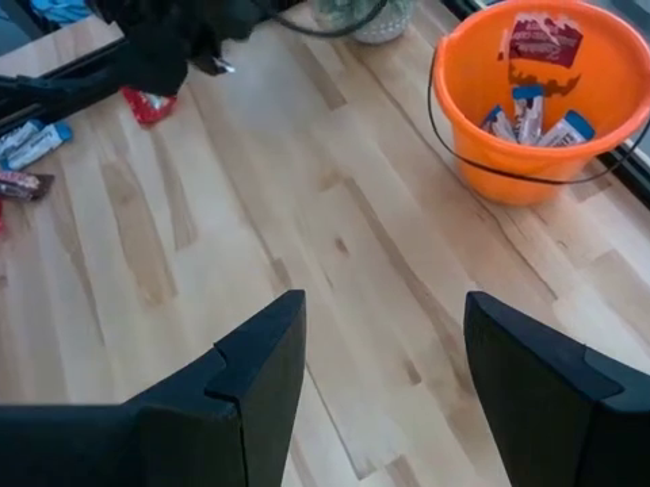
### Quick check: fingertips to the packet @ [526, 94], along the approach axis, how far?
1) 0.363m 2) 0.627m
1)

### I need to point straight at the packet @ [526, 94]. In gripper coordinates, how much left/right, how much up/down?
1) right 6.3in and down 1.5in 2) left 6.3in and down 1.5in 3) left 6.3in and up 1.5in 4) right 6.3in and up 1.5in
4)

